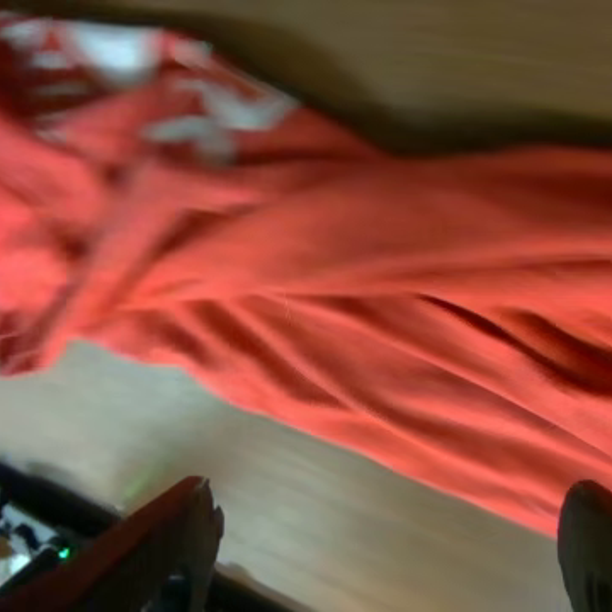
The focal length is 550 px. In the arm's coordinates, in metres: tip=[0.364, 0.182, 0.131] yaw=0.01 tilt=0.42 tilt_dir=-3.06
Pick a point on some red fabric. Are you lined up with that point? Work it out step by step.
Red fabric: pixel (534, 317)
Where the gripper would land: (530, 266)
Error right in the image ≈ 0.003 m
Error up in the image ≈ -0.025 m
Image right, in the arm's axes = (cos(yaw), sin(yaw)) = (cos(0.01), sin(0.01)) = (1.000, 0.010)
Image up, in the arm's axes = (-sin(yaw), cos(yaw)) = (-0.010, 1.000)
Move = error right × image right + error up × image up = 0.003 × (1.000, 0.010) + (-0.025) × (-0.010, 1.000) = (0.003, -0.025) m
Goal = tip + move = (0.364, 0.182) + (0.003, -0.025) = (0.367, 0.157) m
Length of the move = √(0.003² + (-0.025)²) = 0.025 m
Lined up (within 0.02 m)? 0.025 ≥ 0.02, so no
